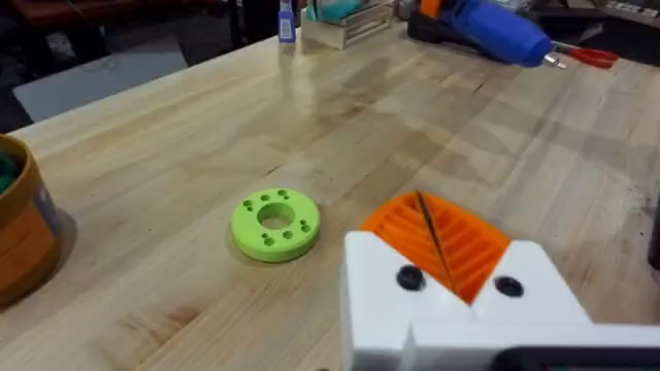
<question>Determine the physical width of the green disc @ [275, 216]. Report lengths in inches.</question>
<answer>For the green disc @ [275, 216], the width is 3.4 inches.</answer>
